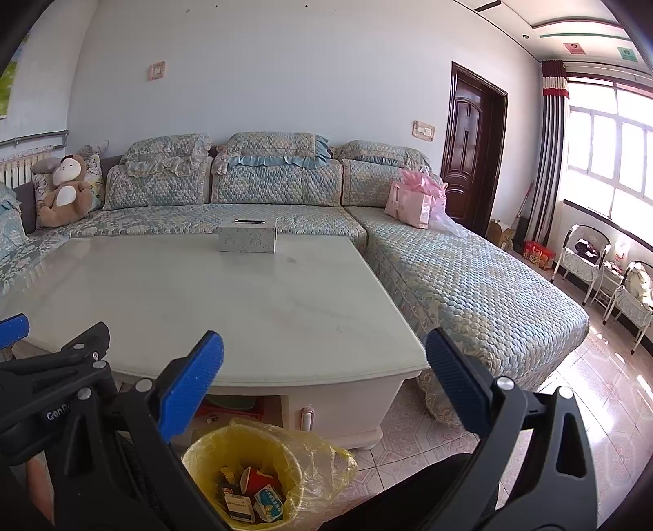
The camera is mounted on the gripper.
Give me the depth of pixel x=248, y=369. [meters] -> 0.384
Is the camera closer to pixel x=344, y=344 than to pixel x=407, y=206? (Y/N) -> Y
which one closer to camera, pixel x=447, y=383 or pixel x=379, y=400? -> pixel x=447, y=383
